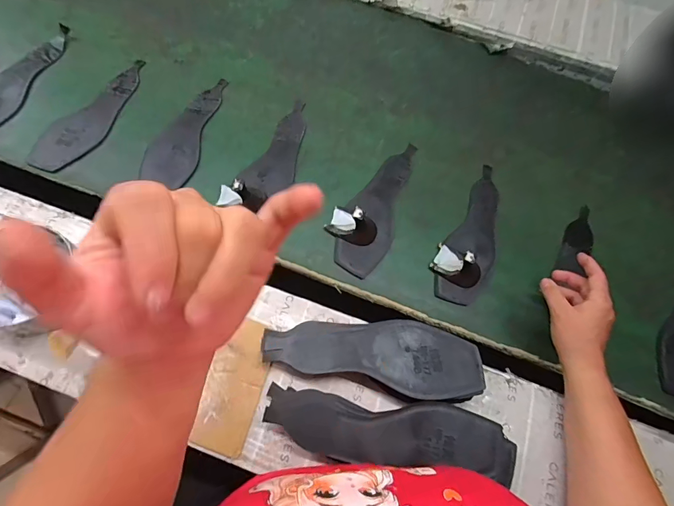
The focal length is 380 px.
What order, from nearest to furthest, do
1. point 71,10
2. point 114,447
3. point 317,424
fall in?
1. point 114,447
2. point 317,424
3. point 71,10

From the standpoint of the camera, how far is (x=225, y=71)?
0.65 m

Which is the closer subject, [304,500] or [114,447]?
[114,447]

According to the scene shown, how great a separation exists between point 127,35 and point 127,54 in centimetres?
4.6

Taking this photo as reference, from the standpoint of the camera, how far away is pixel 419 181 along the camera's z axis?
23.47 inches

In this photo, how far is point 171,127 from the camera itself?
602 mm

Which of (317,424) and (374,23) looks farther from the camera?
(374,23)

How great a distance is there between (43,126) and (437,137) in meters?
0.61

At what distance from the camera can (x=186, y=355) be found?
193 mm

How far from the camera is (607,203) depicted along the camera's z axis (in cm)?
62.5

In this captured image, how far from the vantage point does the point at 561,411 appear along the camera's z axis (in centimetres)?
44.3

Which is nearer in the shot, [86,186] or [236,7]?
[86,186]

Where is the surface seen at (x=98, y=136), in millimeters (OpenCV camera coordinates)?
(-363, -178, 582)

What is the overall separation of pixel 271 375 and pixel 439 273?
0.27 meters

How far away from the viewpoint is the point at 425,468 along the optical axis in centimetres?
28.9

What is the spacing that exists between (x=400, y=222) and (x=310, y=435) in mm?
313

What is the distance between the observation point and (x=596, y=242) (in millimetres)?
610

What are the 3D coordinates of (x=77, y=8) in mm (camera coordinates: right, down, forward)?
(-468, -440, 686)

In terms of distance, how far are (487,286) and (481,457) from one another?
0.788 feet

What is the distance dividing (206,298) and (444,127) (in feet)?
1.94

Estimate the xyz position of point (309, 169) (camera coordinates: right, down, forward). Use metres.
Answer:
(-0.043, -0.128, 0.585)

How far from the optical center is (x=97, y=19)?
678mm

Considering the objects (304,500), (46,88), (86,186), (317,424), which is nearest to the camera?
(304,500)
